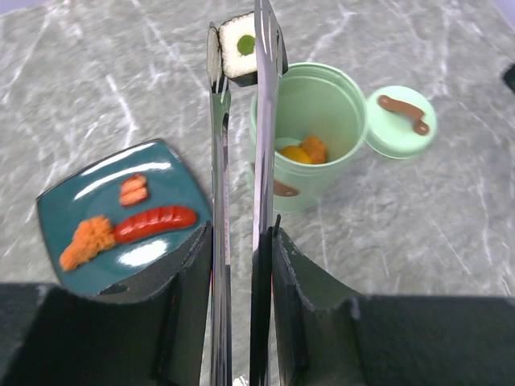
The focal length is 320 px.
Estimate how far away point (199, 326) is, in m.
0.096
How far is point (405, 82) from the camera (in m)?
0.480
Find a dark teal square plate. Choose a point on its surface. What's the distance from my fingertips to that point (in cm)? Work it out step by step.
Where the fingertips would meet: at (243, 232), depth: about 14.9 cm
Dark teal square plate: at (173, 173), depth: about 39.7 cm
Ahead = object depth - fingertip depth = 39.7 - 14.9 = 24.8 cm
Right of the fingertips: about -9.9 cm
Down from the fingertips: about -4.5 cm
Distance = sqrt(ahead^2 + right^2 + down^2) = sqrt(24.8^2 + (-9.9)^2 + (-4.5)^2) = 27.1 cm
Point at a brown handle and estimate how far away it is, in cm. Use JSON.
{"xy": [402, 107], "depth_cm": 42.1}
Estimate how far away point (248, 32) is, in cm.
16.2
